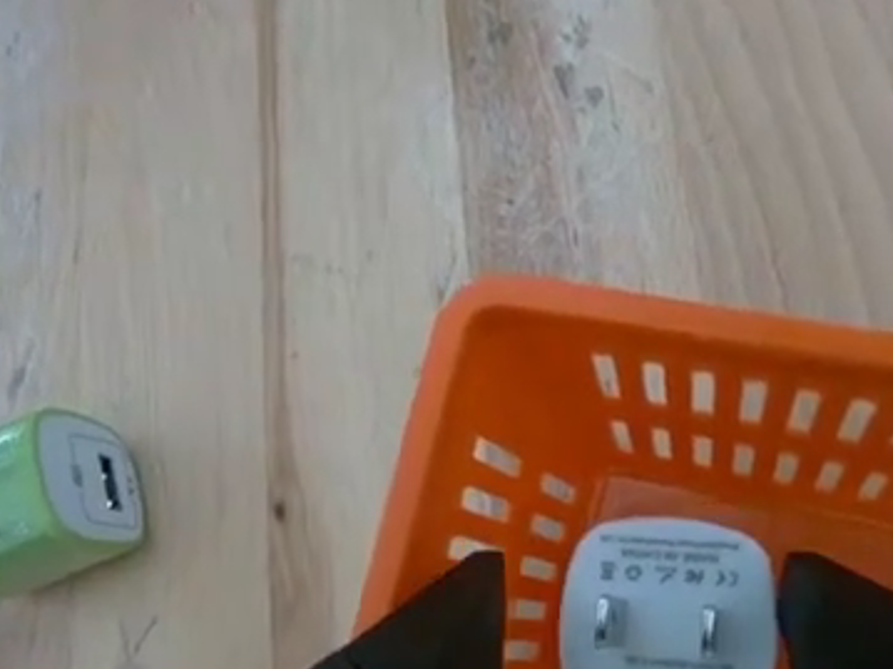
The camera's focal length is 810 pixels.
Prompt: Which side of the white power adapter at (667, 603) do I nudge, right or left, so it ends up farther from the middle of the image?
Response: Left

Prompt: Suppose the lens faces north horizontally: is the green adapter at (8, 508) more to the east or west of the image centre?
Response: West

Prompt: A vertical line sweeps across the photo from right to left. Which does it reach last, the white power adapter at (667, 603) or the green adapter at (8, 508)?
Response: The green adapter

